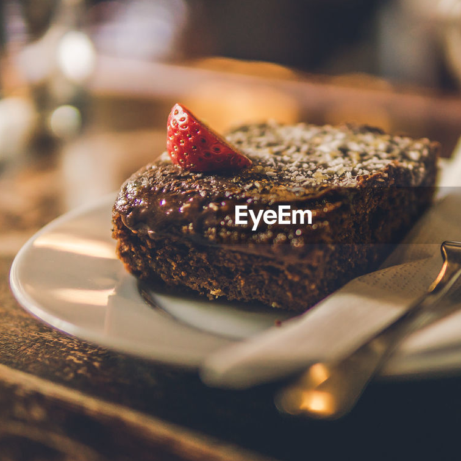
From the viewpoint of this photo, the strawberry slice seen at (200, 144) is 24.4 cm away.
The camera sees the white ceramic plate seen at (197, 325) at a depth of 22.1 cm.
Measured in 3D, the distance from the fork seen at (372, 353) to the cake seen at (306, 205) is 6.1 cm.
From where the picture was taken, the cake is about 22.8 cm away.
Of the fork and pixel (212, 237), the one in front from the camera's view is the fork.
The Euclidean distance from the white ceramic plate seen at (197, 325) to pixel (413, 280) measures 6.6 cm.
